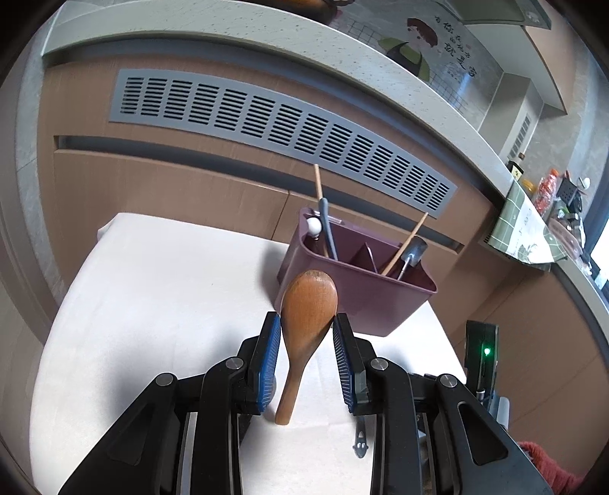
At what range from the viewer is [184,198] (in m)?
0.309

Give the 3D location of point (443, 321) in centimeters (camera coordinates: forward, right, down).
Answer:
(71.7, 49.9, 23.2)

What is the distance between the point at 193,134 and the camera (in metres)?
0.254

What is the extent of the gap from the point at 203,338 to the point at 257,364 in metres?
0.168

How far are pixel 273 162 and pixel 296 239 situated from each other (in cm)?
13.3

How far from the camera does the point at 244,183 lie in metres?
0.318

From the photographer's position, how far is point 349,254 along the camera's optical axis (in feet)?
1.011

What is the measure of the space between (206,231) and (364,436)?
347 millimetres

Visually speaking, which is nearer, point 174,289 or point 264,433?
point 264,433

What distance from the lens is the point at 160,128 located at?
23.5 centimetres

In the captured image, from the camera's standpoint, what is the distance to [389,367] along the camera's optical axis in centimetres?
7.5

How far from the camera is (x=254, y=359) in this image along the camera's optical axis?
80mm

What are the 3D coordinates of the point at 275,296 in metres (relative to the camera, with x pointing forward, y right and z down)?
(0.300, -0.039, 0.050)

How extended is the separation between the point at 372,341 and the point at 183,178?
1.159ft

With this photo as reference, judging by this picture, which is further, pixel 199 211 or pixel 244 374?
pixel 199 211

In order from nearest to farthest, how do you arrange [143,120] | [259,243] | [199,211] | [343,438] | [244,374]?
1. [244,374]
2. [343,438]
3. [143,120]
4. [199,211]
5. [259,243]

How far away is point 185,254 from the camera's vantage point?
28.7 cm

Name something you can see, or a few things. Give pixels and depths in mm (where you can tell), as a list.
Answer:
- red sleeve (548, 468)
- grey vent grille (266, 118): 260 mm
- white cloth-covered table (152, 286): 228 mm
- maroon divided caddy (380, 308): 270 mm
- wooden spoon (308, 304): 116 mm
